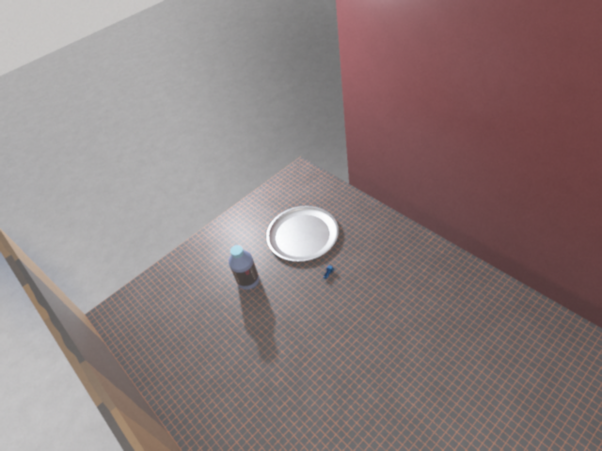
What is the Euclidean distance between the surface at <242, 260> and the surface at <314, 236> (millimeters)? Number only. 243
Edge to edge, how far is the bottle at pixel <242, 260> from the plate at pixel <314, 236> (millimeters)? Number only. 70
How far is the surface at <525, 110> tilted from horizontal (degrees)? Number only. 90
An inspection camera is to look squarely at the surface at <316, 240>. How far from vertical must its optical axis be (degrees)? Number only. 0
